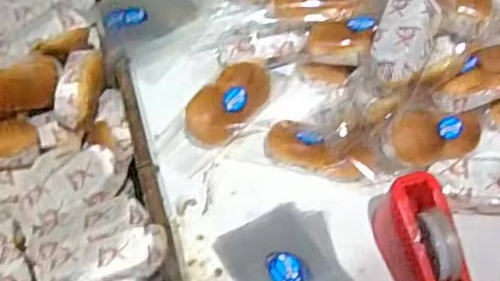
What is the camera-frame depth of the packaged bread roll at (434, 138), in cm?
69.0
